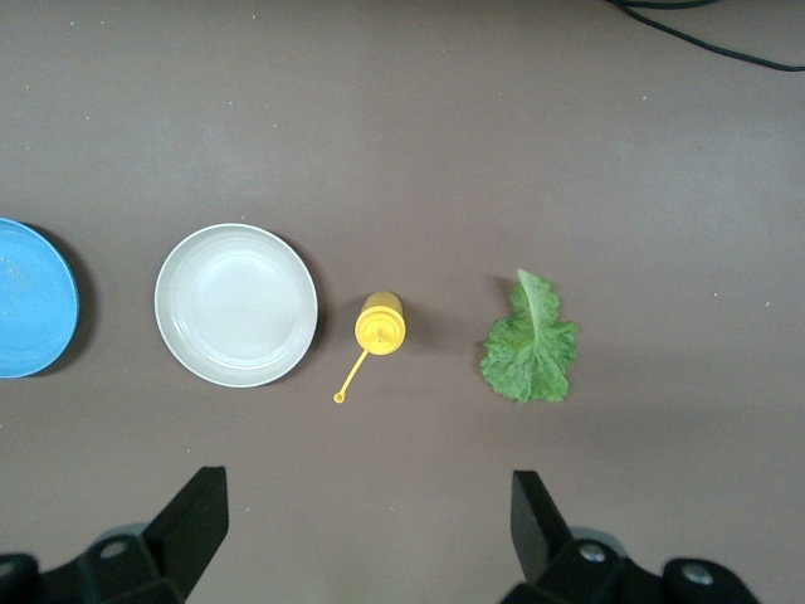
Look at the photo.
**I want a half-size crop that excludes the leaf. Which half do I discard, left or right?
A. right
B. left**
A

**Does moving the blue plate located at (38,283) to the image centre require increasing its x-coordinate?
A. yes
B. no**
A

